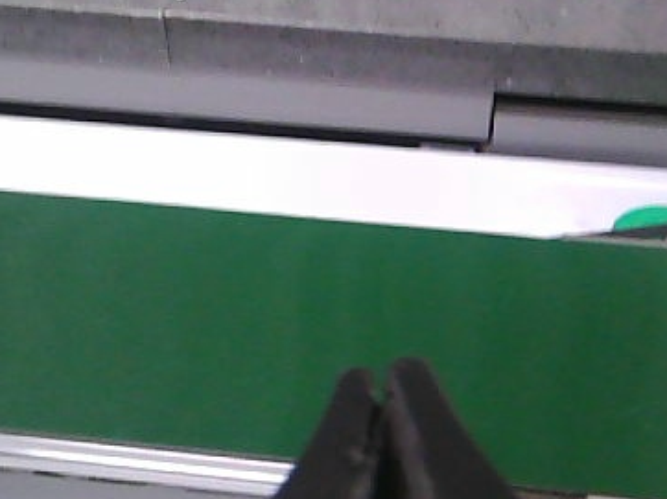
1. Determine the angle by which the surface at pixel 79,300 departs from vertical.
89 degrees
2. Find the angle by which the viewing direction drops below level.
41 degrees
